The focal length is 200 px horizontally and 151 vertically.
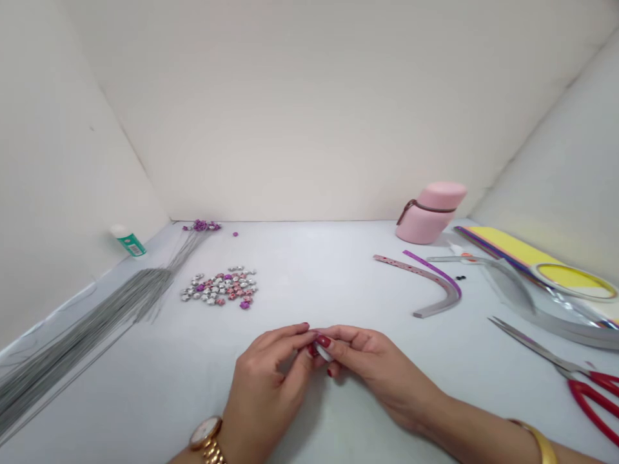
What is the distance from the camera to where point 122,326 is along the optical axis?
0.24 meters

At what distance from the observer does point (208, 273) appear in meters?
0.34

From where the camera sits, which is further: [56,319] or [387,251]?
[387,251]

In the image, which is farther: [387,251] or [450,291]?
[387,251]

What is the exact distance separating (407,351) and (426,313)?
77mm

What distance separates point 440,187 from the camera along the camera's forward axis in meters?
0.43

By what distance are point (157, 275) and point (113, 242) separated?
15.6cm

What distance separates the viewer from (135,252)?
0.34m

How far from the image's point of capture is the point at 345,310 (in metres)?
0.32

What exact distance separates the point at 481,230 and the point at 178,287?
36.28 inches

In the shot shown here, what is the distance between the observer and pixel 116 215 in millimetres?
354

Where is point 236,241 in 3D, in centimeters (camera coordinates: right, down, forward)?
(-17.0, 3.0, 44.2)

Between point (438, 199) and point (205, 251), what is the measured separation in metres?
0.48

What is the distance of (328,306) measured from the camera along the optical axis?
1.049ft

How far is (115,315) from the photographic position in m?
0.25

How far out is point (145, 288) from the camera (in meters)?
0.29

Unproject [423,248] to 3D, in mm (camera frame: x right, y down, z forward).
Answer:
(232, 48, 485)

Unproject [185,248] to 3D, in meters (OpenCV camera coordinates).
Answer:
(-0.272, 0.049, 0.395)

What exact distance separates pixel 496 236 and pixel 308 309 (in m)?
0.73

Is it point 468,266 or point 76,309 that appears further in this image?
point 468,266

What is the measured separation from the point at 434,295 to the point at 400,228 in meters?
0.20
